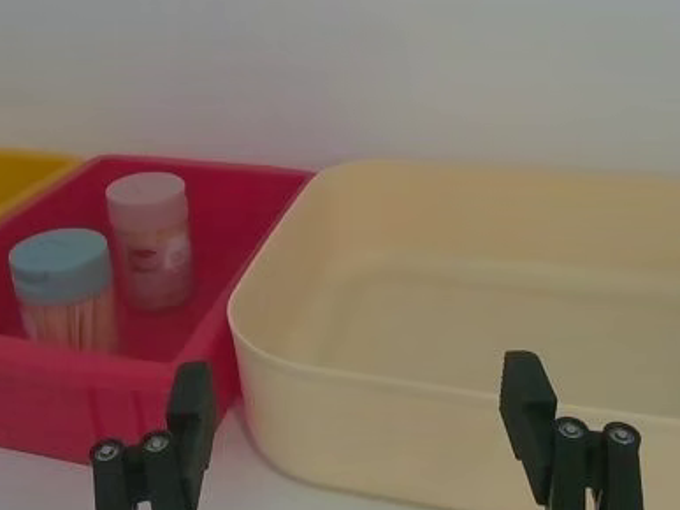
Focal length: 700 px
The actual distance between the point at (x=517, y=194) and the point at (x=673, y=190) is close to 102 mm.
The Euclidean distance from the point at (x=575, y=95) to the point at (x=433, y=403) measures 299 mm.
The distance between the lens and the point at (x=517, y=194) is 489 mm.
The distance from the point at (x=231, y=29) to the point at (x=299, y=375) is 322 mm.
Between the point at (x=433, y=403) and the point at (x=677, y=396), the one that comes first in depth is the point at (x=433, y=403).
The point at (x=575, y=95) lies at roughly 486 mm from the camera.
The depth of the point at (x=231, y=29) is 514 mm.
